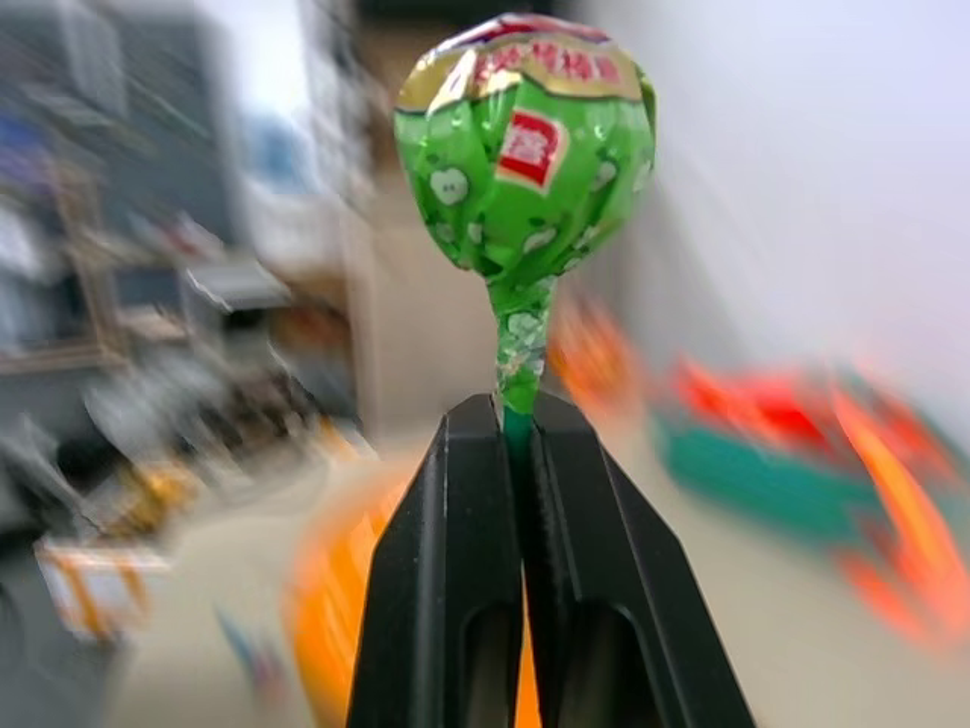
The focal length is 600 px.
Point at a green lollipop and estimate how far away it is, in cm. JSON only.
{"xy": [526, 117], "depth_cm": 7.5}
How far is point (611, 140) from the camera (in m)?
0.078
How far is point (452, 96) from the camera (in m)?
0.080
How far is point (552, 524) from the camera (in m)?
0.066
